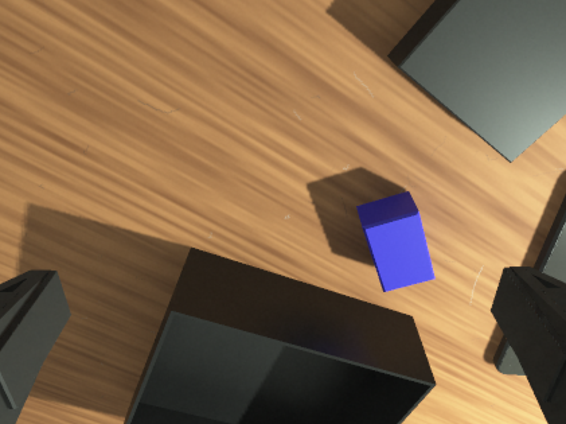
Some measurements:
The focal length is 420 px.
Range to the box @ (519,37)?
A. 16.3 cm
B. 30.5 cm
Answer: A
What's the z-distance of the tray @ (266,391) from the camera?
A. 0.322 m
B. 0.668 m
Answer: A
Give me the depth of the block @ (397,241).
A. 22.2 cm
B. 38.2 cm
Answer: A
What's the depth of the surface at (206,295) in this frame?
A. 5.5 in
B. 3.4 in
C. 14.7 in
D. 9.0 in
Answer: D
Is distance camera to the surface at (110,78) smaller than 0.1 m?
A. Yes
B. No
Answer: B
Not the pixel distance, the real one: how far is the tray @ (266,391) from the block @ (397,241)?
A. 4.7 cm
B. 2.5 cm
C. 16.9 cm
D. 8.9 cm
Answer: C
